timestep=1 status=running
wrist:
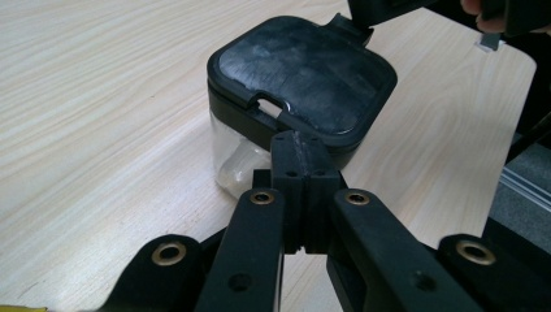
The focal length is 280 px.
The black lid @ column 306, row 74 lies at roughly 12.3 cm from the camera.
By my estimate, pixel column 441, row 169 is 22.0 cm from the camera.
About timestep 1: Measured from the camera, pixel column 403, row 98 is 26.5 cm away.
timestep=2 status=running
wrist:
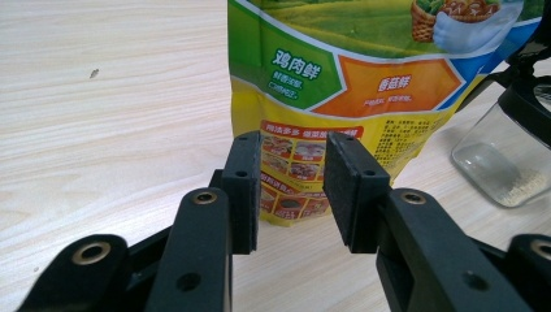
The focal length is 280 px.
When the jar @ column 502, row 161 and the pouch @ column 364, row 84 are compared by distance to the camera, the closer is the pouch.
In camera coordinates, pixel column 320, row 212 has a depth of 19.1 cm.
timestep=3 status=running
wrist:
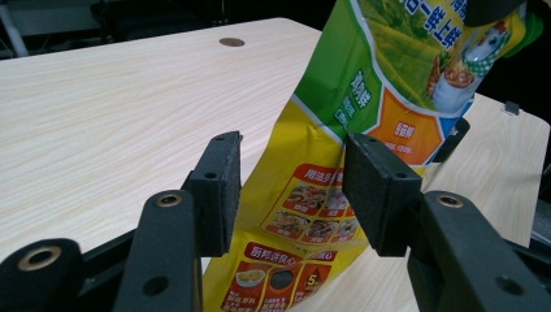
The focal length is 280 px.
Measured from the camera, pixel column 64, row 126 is 29.1 cm away.
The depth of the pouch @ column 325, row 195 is 11.7 cm.
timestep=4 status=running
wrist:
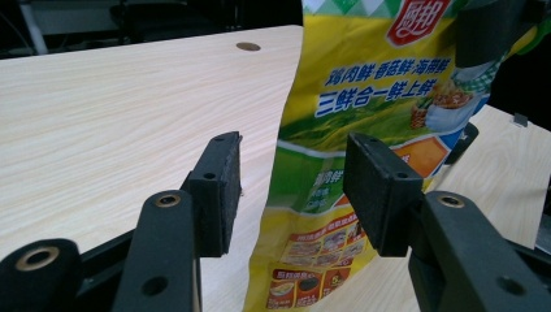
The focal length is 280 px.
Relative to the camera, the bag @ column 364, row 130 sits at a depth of 10.0 cm.
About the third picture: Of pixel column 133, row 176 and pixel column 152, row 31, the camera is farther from pixel column 152, row 31.
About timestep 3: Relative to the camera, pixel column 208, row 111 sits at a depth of 35.0 cm.
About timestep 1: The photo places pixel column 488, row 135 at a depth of 25.1 cm.
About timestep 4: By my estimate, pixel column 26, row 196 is 22.2 cm from the camera.
